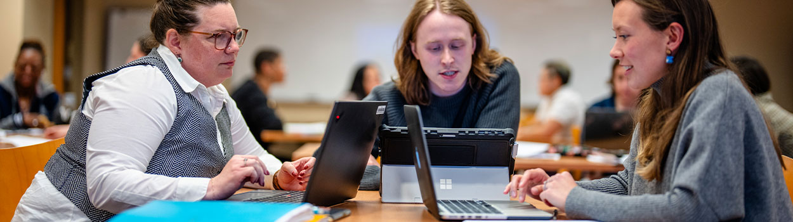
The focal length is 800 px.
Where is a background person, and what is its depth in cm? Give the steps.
Pixel: (259, 92)
Edge pixels: (256, 141), (269, 48)
Span in the image = √((269 - 256)² + (141 - 48)²) = 94 px
Actual span ≈ 56.4 cm
Distance from the camera = focal length × actual span / span in the image = 800 × 56.4 / 94 = 480.0 cm
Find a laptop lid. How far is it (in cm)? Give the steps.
Pixel: (421, 158)
Edge pixels: (411, 105), (436, 217)
Span in the image = √((436 - 411)² + (217 - 105)²) = 115 px
Actual span ≈ 22.6 cm
Distance from the camera = focal length × actual span / span in the image = 800 × 22.6 / 115 = 157.2 cm
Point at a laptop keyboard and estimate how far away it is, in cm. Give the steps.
Pixel: (469, 206)
Edge pixels: (438, 202), (500, 212)
Span in the image = √((500 - 438)² + (212 - 202)²) = 63 px
Actual span ≈ 13.0 cm
Distance from the camera = focal length × actual span / span in the image = 800 × 13.0 / 63 = 165.1 cm
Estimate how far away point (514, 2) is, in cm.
662.0
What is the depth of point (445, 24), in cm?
220.4
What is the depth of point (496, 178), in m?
1.805
